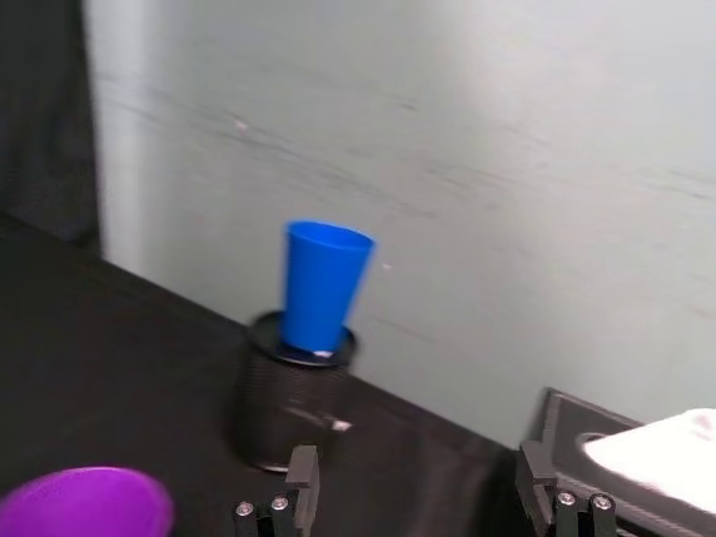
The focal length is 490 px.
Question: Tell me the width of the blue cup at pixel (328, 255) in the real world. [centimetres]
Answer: 4.8cm.

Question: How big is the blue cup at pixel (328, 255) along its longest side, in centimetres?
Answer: 9.5cm.

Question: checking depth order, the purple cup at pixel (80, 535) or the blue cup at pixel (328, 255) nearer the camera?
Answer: The purple cup.

